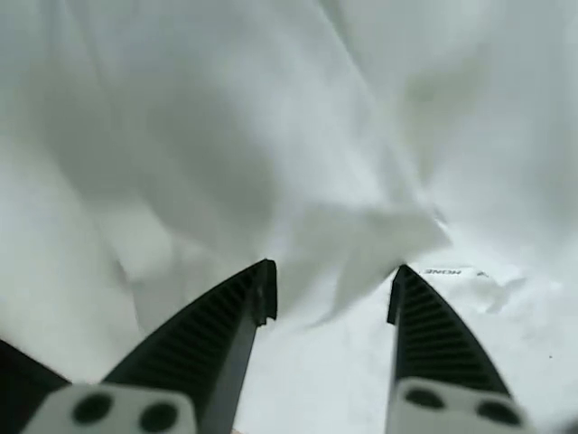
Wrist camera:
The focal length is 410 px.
Distance of the spot at <285, 136> from the lens? A rough figure will do.
approximately 14 centimeters
Looking at this photo, is the spot at <245, 329> farther from the camera than the spot at <478, 316>?
no
What's the distance from my viewpoint to the spot at <400, 386>? A rough figure will do.
approximately 8 centimeters
How much distance separates the camera from the spot at <371, 194>? A rough figure will do.
approximately 15 centimeters
The spot at <150, 25> or the spot at <531, 366>: which one is farther away from the camera?
the spot at <531, 366>
